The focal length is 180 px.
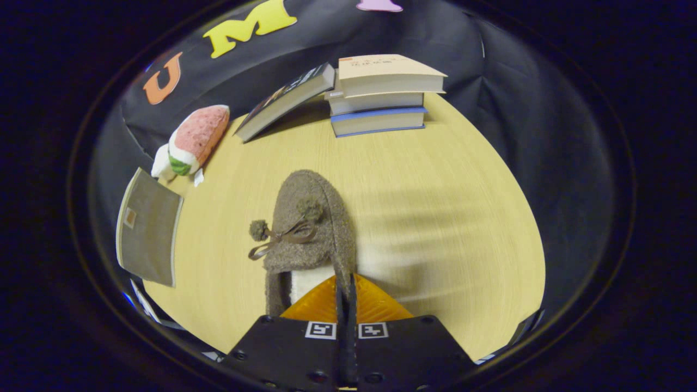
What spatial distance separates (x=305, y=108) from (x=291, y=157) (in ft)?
0.717

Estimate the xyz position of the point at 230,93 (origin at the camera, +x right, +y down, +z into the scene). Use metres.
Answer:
(-0.492, -0.485, 0.430)

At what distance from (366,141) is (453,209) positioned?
0.583 ft

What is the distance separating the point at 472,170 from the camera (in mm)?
204

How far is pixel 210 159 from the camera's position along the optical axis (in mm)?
369

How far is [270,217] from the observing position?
0.718ft

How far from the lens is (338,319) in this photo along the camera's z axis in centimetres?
7.4

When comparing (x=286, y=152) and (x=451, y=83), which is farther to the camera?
(x=451, y=83)

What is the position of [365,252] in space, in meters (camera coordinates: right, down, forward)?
(0.012, 0.063, 0.174)

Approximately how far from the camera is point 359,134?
0.924 feet

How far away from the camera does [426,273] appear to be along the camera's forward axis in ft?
0.489

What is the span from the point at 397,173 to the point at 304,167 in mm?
138

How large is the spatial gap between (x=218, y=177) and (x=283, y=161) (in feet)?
0.622

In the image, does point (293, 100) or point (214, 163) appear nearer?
point (293, 100)

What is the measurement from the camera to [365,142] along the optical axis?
26.8 centimetres

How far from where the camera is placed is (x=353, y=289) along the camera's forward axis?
0.111 meters

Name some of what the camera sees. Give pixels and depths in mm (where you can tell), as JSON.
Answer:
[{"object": "plush watermelon slice", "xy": [196, 138]}, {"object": "wooden table", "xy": [446, 218], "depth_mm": 177}, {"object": "brown fuzzy shoe", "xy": [307, 218]}]

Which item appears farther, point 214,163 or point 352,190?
point 214,163
